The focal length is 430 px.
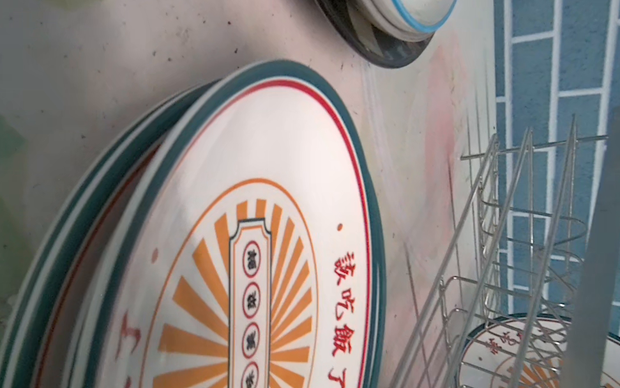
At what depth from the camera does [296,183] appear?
167 millimetres

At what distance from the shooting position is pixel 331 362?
0.203m

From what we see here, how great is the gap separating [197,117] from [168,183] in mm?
20

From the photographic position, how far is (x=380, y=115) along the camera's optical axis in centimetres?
30.0

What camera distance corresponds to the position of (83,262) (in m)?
0.087

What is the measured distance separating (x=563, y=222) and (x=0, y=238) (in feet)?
2.197

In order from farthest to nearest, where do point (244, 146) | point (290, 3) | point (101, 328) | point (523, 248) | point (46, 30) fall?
point (523, 248)
point (290, 3)
point (244, 146)
point (46, 30)
point (101, 328)

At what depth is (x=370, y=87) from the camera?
28.4 cm

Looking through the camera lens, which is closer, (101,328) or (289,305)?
(101,328)

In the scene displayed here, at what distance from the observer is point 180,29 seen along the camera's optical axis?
14.8 centimetres

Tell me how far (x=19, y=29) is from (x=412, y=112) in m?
0.286

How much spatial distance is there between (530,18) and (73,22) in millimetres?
528

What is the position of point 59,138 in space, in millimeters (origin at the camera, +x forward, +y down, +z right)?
(108, -15, -70)

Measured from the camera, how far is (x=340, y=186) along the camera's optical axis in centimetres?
19.5

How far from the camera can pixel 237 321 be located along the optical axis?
0.471ft

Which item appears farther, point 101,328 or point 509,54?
point 509,54

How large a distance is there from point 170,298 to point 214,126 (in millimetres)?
45

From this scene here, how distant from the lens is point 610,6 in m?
0.519

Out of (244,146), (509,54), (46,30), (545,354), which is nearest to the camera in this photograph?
(46,30)

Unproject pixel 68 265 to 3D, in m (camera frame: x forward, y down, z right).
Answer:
(0.081, 0.014, -0.052)

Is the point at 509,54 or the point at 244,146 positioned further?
the point at 509,54

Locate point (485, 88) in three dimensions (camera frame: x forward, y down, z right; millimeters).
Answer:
(524, -97, 167)

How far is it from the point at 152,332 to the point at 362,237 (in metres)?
0.129
